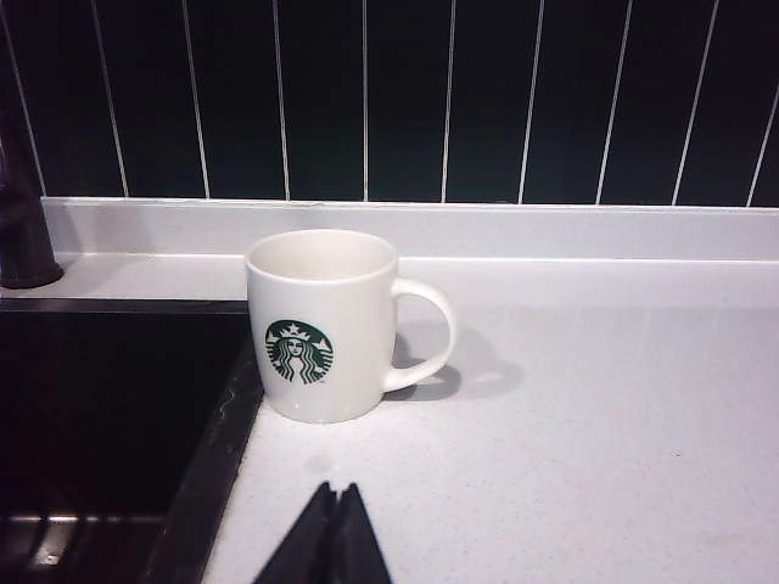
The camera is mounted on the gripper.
Q1. Before the grasp: does the mug at (323, 326) fit within a 5 cm grip aperture? Answer yes or no.
A1. no

Q2. Checking: how far is the mug at (323, 326) from my camera right now in cm? No need to be exact.
A2. 29 cm

